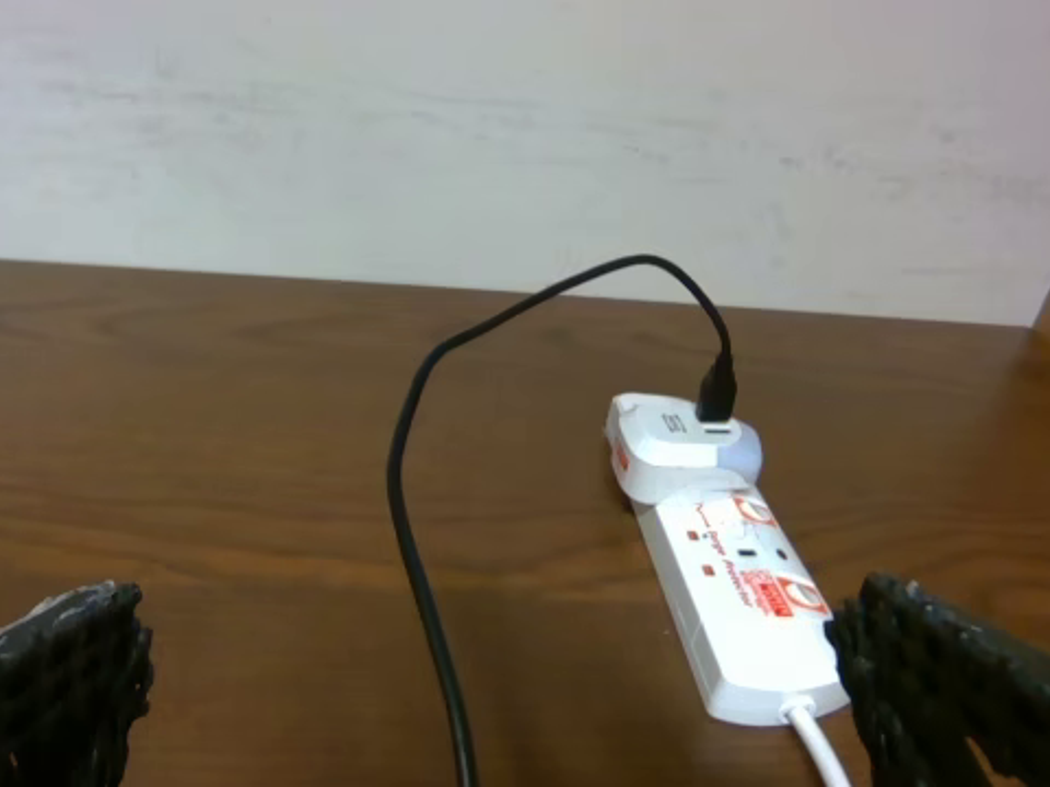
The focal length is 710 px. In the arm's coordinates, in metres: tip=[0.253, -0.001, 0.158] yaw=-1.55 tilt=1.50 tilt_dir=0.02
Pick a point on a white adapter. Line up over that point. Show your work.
White adapter: at (751, 611)
Spot straight below the gripper: below the picture
Gap right in the picture ≈ 0.126 m
Gap up in the picture ≈ 0.152 m
Picture right, in the arm's axes = (cos(yaw), sin(yaw)) = (cos(-1.55), sin(-1.55)) = (0.021, -1.000)
Picture up, in the arm's axes = (-sin(yaw), cos(yaw)) = (1.000, 0.021)
Move = gap right × picture right + gap up × picture up = 0.126 × (0.021, -1.000) + 0.152 × (1.000, 0.021) = (0.155, -0.123) m
Target = tip + move = (0.253, -0.001) + (0.155, -0.123) = (0.408, -0.124) m
Length of the move = √(0.155² + (-0.123)²) = 0.198 m
Lined up before the move (within 0.02 m)? 0.198 ≥ 0.02, so no
